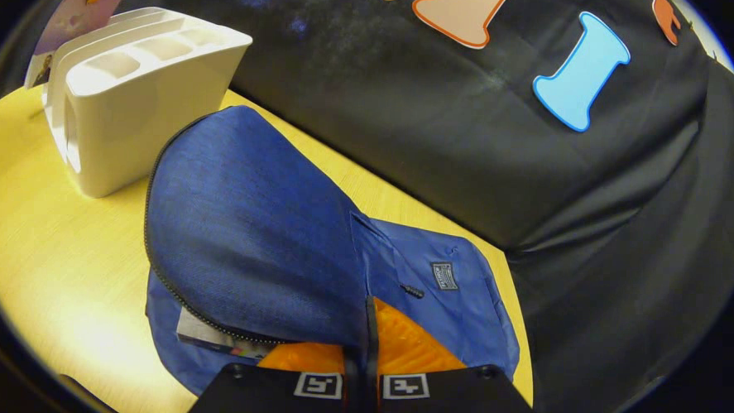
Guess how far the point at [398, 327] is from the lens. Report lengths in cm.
11.2 centimeters.

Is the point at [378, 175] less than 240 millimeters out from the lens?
No.

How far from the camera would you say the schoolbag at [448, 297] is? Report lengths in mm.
282 millimeters.

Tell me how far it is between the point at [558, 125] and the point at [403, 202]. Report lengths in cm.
35.6 centimeters.

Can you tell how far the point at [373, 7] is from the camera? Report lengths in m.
0.322 meters.

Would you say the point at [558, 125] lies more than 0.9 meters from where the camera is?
No.

